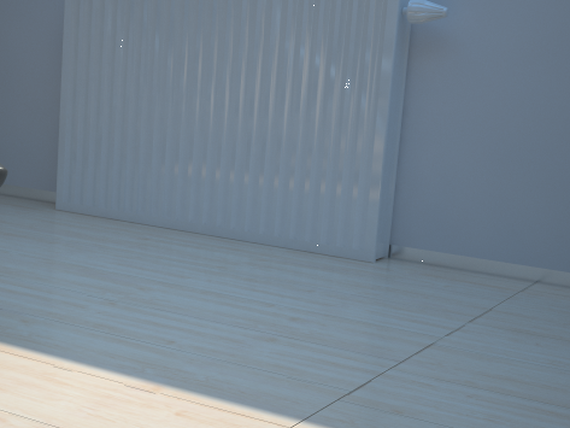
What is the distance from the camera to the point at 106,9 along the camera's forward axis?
3538 mm

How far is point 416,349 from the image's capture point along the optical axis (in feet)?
7.49

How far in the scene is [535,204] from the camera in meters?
3.11

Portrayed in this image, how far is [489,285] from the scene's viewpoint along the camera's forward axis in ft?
9.92

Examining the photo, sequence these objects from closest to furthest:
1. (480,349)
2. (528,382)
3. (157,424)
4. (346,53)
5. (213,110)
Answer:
(157,424)
(528,382)
(480,349)
(346,53)
(213,110)

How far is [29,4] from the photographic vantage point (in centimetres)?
384

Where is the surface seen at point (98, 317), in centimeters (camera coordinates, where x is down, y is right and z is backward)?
(23, -41, -230)

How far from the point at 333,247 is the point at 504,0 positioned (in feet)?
2.80

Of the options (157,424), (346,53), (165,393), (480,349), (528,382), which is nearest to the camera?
(157,424)

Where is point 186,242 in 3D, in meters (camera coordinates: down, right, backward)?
(0.09, -0.30, -3.29)

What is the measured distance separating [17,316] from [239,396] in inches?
25.1

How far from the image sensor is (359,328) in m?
2.41

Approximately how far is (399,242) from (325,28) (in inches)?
26.8

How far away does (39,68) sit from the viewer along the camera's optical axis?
12.6ft

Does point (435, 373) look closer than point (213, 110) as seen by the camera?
Yes

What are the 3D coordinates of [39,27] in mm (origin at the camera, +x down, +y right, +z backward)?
(-681, -892, -3829)

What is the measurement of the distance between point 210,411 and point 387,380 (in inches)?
16.3

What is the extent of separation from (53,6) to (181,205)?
0.92m

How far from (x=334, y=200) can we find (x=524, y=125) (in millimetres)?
578

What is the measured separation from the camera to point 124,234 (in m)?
3.34

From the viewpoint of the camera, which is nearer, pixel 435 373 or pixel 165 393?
pixel 165 393

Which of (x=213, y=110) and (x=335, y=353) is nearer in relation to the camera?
(x=335, y=353)

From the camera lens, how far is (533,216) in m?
3.11
